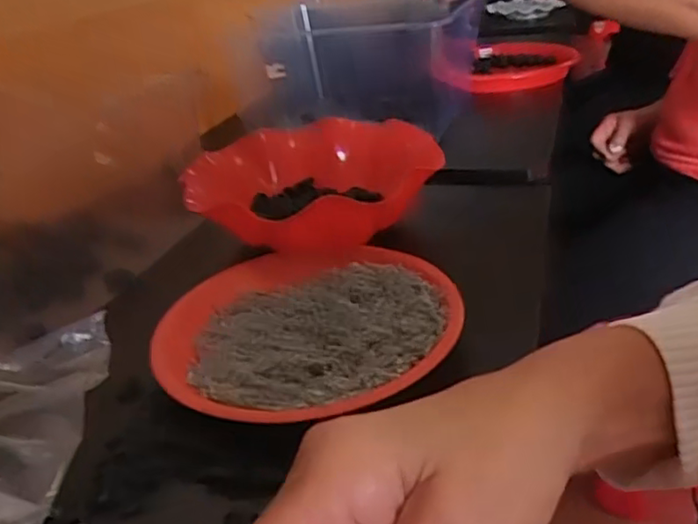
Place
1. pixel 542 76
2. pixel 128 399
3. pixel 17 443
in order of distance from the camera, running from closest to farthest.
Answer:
1. pixel 17 443
2. pixel 128 399
3. pixel 542 76

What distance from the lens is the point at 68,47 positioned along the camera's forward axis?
1172 mm

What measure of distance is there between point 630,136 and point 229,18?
28.95 inches

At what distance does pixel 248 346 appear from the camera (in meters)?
0.41

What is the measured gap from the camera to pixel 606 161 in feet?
3.75

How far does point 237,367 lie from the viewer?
38.5 cm

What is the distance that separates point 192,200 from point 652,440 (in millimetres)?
388

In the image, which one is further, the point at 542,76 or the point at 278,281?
the point at 542,76

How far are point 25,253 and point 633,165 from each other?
0.99 metres

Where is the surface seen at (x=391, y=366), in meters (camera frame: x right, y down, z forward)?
(0.025, 0.060, 0.368)

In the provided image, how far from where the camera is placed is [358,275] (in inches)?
17.77

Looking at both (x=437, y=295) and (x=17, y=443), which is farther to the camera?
(x=437, y=295)

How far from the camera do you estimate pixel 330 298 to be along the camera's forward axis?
1.443 feet

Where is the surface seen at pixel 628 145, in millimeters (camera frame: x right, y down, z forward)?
(494, -205, 1125)

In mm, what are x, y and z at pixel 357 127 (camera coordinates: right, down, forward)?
(9, -140, 668)

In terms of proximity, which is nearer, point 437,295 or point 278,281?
point 437,295

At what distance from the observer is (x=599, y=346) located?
0.23 meters

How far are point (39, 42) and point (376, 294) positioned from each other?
1.02 m

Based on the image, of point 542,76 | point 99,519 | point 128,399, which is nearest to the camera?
point 99,519

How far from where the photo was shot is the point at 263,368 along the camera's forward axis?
386 millimetres

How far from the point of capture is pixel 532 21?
5.624 ft

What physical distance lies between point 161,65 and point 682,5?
2.978 feet

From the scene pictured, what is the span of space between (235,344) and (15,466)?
0.14 meters
